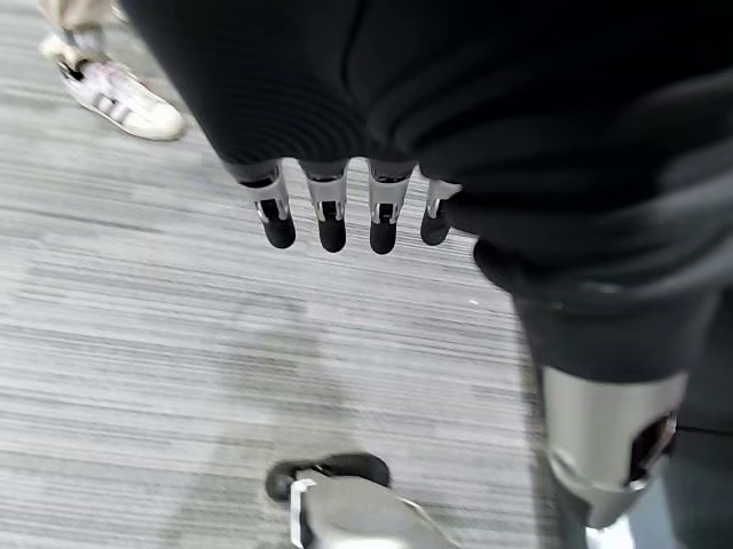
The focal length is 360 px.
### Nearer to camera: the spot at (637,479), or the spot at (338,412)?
the spot at (637,479)

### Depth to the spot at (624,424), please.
6.5 cm

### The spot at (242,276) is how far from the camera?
66.2 cm

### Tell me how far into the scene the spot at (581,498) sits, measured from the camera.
8.6 cm

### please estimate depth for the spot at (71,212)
66.2 cm

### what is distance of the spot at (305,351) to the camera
62.3 cm

